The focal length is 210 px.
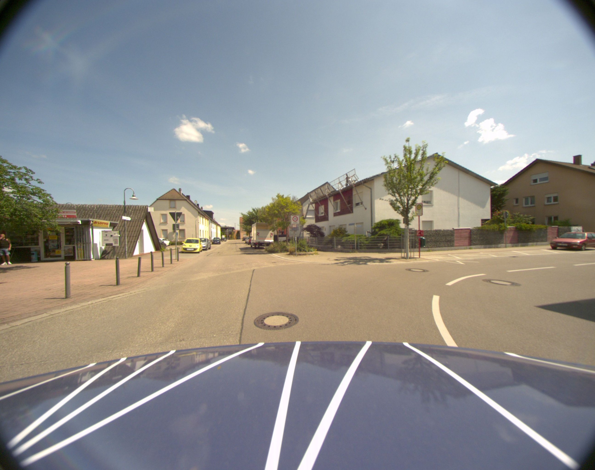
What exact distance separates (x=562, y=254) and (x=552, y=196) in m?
18.6

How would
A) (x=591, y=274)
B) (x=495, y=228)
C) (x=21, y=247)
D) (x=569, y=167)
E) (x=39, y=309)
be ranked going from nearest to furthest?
(x=39, y=309)
(x=591, y=274)
(x=21, y=247)
(x=495, y=228)
(x=569, y=167)

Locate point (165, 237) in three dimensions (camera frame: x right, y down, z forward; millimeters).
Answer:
(-25886, -44, 40631)

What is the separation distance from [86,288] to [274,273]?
6.29 meters

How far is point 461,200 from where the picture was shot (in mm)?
20706

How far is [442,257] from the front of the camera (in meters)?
13.6

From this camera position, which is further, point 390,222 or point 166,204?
point 166,204

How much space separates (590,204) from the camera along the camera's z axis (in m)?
23.0

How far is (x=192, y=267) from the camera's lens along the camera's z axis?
11.3 m

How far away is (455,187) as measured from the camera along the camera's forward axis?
20.5 metres

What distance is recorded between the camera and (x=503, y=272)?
349 inches

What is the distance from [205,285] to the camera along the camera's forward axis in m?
6.83

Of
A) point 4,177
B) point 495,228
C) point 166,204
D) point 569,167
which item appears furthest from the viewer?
point 166,204

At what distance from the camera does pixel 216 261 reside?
45.5 ft

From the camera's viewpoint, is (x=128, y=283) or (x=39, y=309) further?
(x=128, y=283)

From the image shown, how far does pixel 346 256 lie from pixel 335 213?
11.7 metres

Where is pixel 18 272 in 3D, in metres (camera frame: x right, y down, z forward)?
(-13.61, 1.71, 10.15)

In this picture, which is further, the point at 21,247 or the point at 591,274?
the point at 21,247

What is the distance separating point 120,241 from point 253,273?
11540 millimetres

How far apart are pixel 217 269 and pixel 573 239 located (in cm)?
2587

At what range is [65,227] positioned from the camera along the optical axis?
13040 mm

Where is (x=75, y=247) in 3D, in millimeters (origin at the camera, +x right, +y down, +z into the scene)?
(-14864, 677, 13906)

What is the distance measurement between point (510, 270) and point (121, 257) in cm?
2229
